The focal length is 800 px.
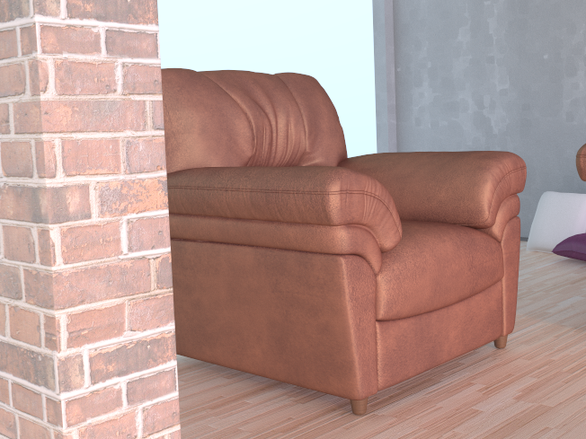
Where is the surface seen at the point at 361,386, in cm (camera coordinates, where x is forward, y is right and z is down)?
(196, 17, 41)

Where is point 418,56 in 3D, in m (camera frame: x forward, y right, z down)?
(5.04, 0.80, -1.05)

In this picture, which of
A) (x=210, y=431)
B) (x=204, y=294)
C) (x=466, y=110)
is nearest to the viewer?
(x=210, y=431)

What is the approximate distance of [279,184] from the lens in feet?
6.38

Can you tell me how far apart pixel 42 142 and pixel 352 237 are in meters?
0.93

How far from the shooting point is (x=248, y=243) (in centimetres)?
209

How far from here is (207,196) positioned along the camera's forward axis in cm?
213

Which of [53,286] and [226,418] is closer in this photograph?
[53,286]

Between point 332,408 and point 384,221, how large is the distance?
0.51 meters

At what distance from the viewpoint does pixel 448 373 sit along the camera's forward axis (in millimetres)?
2285

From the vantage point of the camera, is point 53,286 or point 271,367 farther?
point 271,367

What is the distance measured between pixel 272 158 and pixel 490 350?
0.93m

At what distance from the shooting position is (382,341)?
2005mm

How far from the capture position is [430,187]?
97.1 inches

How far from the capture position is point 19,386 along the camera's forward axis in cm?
124

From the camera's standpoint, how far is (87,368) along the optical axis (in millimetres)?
1179

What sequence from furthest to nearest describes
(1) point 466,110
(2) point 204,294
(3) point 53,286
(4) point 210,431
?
(1) point 466,110
(2) point 204,294
(4) point 210,431
(3) point 53,286

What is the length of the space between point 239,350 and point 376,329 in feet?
1.43

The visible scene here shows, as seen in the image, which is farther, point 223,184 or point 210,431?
point 223,184

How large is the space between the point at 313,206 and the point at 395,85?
3493mm

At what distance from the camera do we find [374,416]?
6.54 feet

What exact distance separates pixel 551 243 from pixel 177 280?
97.1 inches

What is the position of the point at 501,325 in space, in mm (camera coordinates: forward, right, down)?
(2440, 646, 328)
